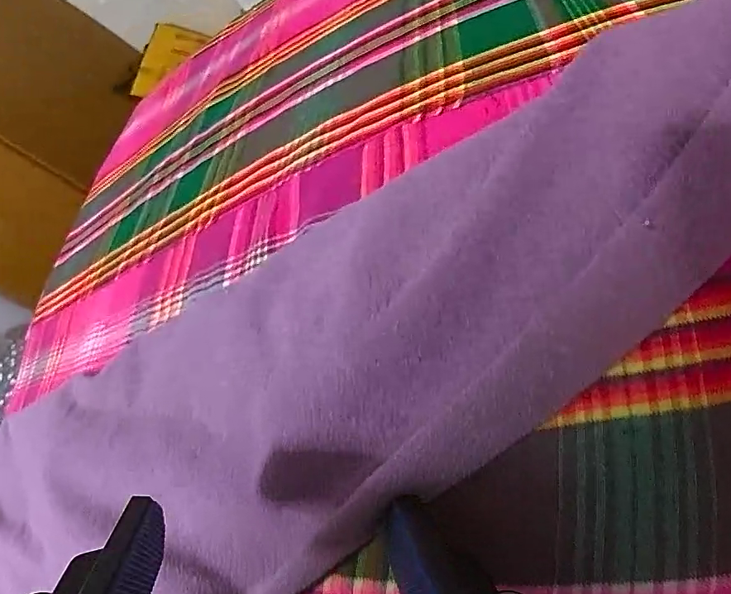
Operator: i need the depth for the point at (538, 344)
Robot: ~11.7cm.
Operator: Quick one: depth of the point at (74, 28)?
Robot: ~114.0cm.
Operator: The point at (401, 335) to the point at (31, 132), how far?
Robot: ~121.4cm.
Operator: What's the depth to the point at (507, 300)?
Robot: ~12.6cm.
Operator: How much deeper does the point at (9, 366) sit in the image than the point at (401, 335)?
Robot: ~42.4cm.
